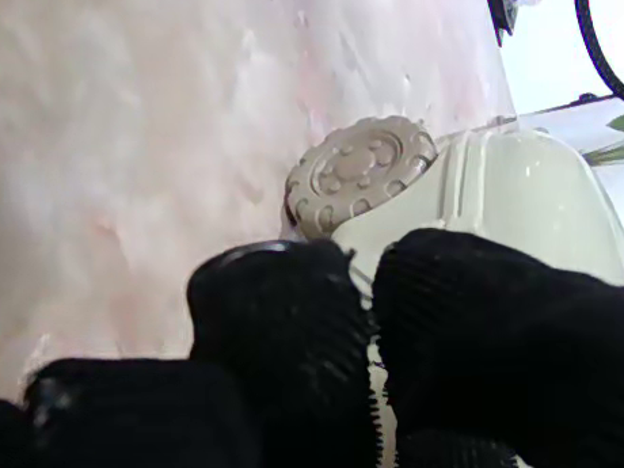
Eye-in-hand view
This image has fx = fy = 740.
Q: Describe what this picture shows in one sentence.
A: Black gripper fingers are close to a pale plastic object with a tan treaded wheel, against a mottled pinkish-cream surface.
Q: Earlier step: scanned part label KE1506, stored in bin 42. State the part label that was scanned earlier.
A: KE1506
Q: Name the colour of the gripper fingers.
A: Black
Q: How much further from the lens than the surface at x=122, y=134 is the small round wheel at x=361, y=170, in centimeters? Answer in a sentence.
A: Taking the surface at x=122, y=134 as the reference, the small round wheel at x=361, y=170 is farther away by 6.5cm.
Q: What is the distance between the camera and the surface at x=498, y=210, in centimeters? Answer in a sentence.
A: The z-distance from the camera to the surface at x=498, y=210 is 23.7cm.
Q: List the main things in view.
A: Gripper fingers, toy-like wheel, pale plastic body, mottled surface, dark cable, bit of green leaf
